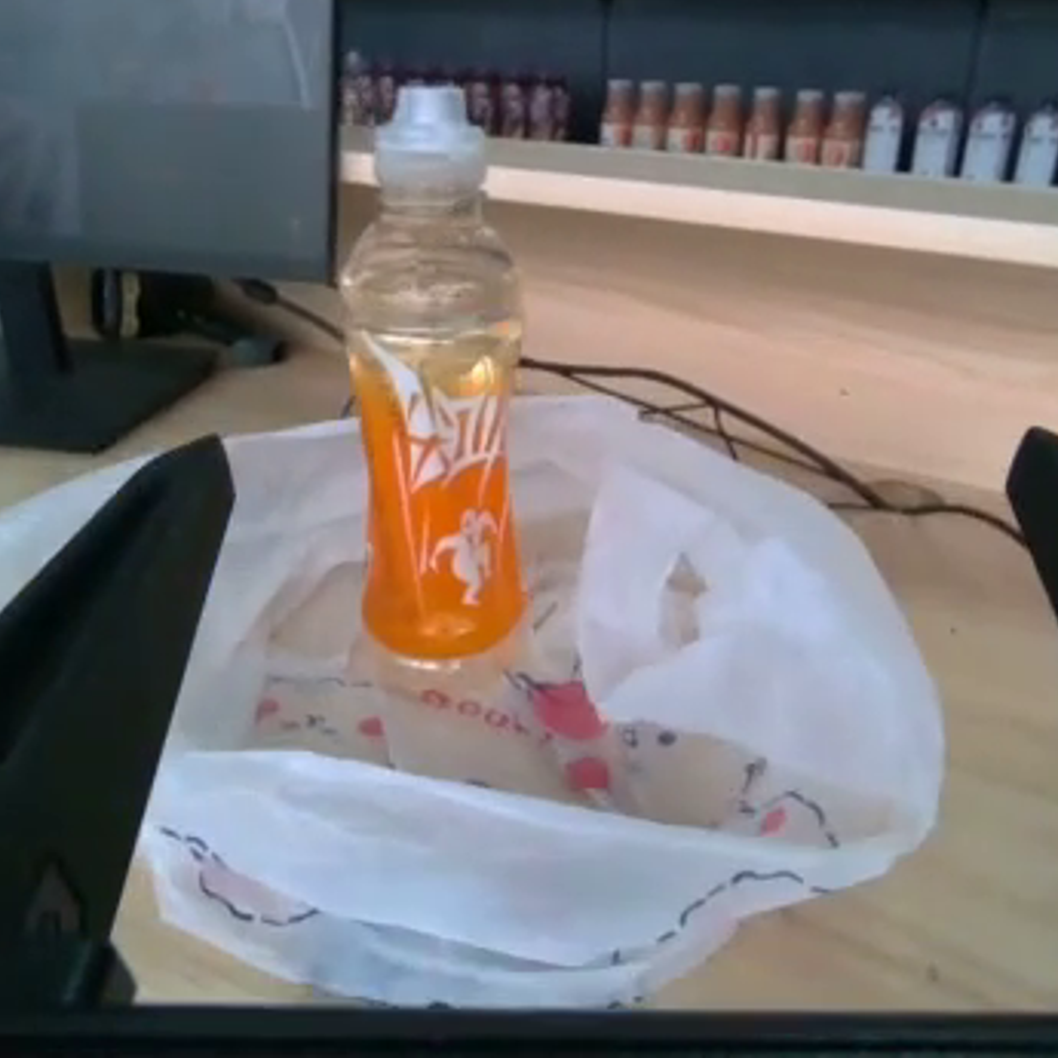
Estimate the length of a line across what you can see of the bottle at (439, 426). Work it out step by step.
Real size ≈ 22.1 cm
Opposite edges: (417, 89), (455, 670)
Apparent size = sqrt((455 - 417)^2 + (670 - 89)^2) = 582 px
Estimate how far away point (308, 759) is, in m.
0.288
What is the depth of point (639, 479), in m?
0.397
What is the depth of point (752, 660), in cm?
32.3
